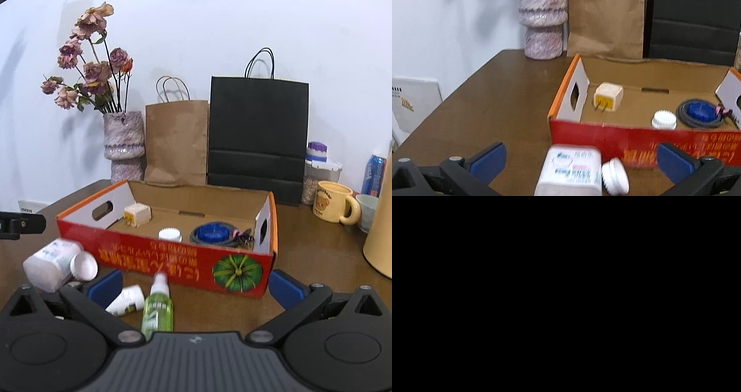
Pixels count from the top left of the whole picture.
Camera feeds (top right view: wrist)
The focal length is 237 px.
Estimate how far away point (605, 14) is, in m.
0.602
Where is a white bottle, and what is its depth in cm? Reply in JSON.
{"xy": [569, 176], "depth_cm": 22.2}
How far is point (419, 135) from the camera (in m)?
0.325
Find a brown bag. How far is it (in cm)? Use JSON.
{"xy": [605, 10], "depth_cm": 59.8}
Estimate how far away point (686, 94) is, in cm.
46.4
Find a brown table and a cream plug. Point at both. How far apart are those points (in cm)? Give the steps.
Brown table: at (482, 102), depth ≈ 43.0 cm
Cream plug: at (608, 97), depth ≈ 39.4 cm
Offset in the image plane ≈ 23.8 cm
Depth offset = 43.0 − 39.4 = 3.6 cm
Distance = √(offset in the image plane² + depth offset²) = √(23.8² + 3.6²) = 24.1 cm
